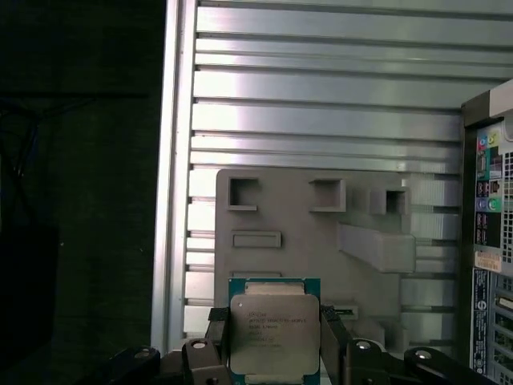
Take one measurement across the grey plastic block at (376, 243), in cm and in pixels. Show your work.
True size ≈ 2.8 cm
Opposite edges: (373, 266), (379, 231)
Size in pixels = √((379 - 373)² + (266 - 231)²) = 36 px
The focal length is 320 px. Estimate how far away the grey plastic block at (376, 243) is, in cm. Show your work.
Distance from the camera = focal length × true size / size in pixels = 320 × 2.8 / 36 = 24.9 cm
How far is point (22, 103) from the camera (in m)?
1.175
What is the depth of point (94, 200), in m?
1.214
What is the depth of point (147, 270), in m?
1.204
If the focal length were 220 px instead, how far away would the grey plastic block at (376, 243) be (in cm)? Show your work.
Distance from the camera = focal length × true size / size in pixels = 220 × 2.8 / 36 = 17.1 cm
